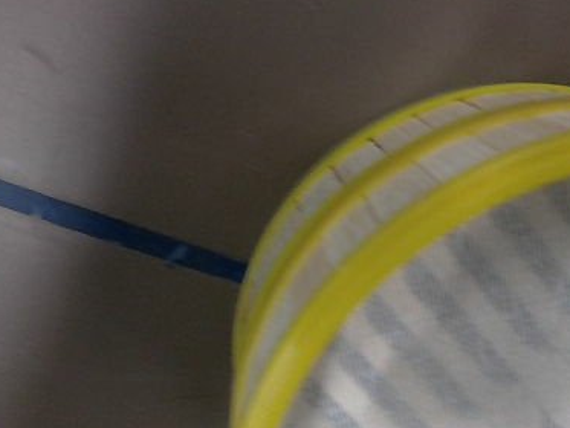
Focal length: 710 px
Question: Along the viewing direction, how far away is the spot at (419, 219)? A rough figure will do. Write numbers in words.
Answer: seven inches

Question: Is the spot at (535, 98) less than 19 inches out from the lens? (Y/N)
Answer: Y

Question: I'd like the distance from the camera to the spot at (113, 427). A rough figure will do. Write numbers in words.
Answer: twelve inches

